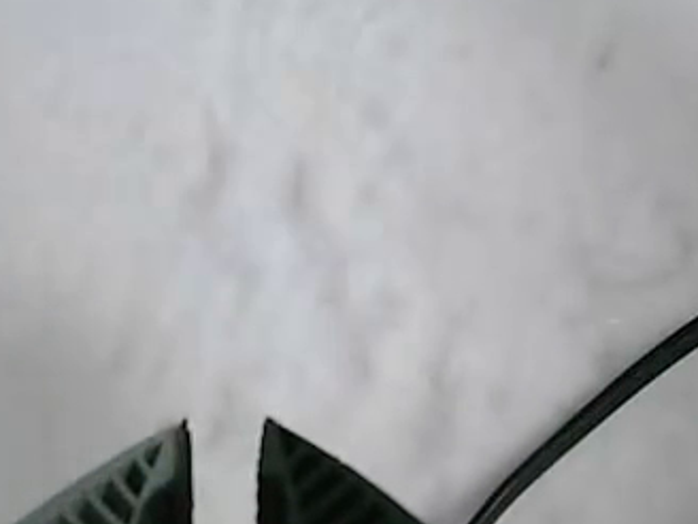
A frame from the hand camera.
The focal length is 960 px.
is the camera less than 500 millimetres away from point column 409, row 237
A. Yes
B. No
A.
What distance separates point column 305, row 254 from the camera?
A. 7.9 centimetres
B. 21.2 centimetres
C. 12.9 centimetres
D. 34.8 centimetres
B.
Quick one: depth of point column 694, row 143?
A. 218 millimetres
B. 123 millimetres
A.
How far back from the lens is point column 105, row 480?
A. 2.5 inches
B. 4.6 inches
B.
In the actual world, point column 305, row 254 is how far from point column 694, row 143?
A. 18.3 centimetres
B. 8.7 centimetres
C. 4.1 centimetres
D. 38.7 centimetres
B.
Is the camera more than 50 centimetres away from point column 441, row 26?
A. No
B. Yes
A.
